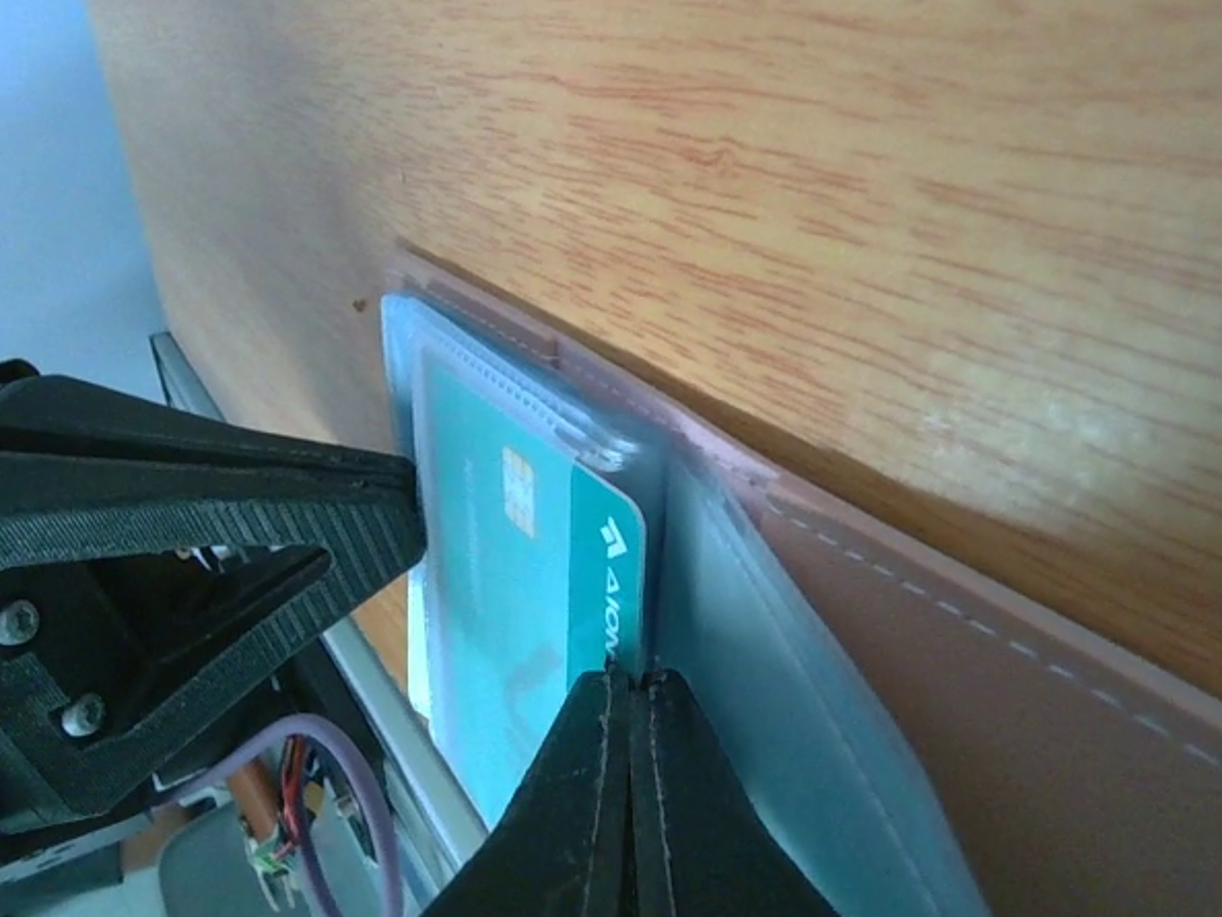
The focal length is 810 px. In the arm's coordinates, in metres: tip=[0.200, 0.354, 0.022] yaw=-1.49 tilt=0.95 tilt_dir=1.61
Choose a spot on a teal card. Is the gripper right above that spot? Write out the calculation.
Teal card: pixel (611, 567)
Spot straight below the gripper: (640, 708)
Gap right in the image ≈ -0.007 m
Gap up in the image ≈ 0.016 m
Image right, in the arm's axes = (cos(yaw), sin(yaw)) = (cos(-1.49), sin(-1.49)) = (0.081, -0.997)
Image up, in the arm's axes = (-sin(yaw), cos(yaw)) = (0.997, 0.081)
Move = gap right × image right + gap up × image up = -0.007 × (0.081, -0.997) + 0.016 × (0.997, 0.081) = (0.015, 0.008) m
New position = tip + move = (0.200, 0.354) + (0.015, 0.008) = (0.215, 0.362) m
Length of the move = √(0.015² + 0.008²) = 0.017 m
Lined up (within 0.02 m)? 0.017 < 0.02, so yes
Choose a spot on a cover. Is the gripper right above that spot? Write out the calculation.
Cover: pixel (1064, 763)
Spot straight below the gripper: (640, 708)
Gap right in the image ≈ 0.042 m
Gap up in the image ≈ 0.021 m, after correcting for the viewing angle (in raw pixels, the point is below the landing spot)
Image right, in the arm's axes = (cos(yaw), sin(yaw)) = (cos(-1.49), sin(-1.49)) = (0.081, -0.997)
Image up, in the arm's axes = (-sin(yaw), cos(yaw)) = (0.997, 0.081)
Move = gap right × image right + gap up × image up = 0.042 × (0.081, -0.997) + 0.021 × (0.997, 0.081) = (0.024, -0.040) m
New position = tip + move = (0.200, 0.354) + (0.024, -0.040) = (0.224, 0.314) m
Length of the move = √(0.024² + (-0.040)²) = 0.047 m
Lined up (within 0.02 m)? 0.047 ≥ 0.02, so no
